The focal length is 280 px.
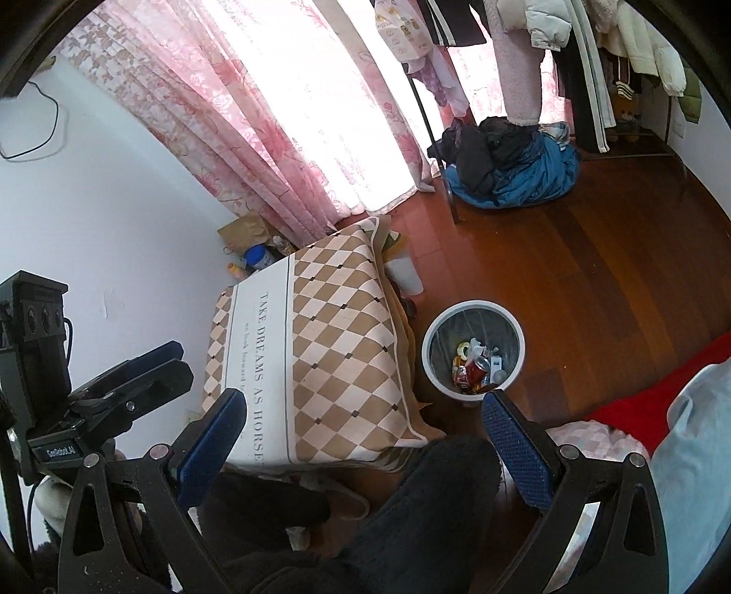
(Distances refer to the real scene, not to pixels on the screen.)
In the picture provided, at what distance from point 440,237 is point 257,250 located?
0.923 m

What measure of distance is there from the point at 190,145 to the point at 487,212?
1.256 meters

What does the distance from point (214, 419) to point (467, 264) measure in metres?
1.046

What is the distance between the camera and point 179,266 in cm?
109.1

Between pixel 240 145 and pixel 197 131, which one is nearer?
pixel 197 131

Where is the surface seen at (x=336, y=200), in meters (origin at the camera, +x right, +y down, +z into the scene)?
(-0.134, -0.555, 1.334)

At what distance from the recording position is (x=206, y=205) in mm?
1260

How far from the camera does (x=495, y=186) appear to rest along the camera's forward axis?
0.898 meters

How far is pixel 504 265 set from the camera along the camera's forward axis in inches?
36.74

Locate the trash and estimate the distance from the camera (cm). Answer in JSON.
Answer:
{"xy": [478, 366], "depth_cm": 72.3}

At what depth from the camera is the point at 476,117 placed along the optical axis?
97.9 cm

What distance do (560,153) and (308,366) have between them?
3.728 feet

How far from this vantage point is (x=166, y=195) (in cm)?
106.5

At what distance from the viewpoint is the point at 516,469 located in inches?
2.87

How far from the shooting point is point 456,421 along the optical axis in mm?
782

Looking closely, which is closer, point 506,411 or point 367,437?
point 506,411

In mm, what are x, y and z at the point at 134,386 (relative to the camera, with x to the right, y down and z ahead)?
(-109, 36, 98)

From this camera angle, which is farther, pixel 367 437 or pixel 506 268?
pixel 506 268
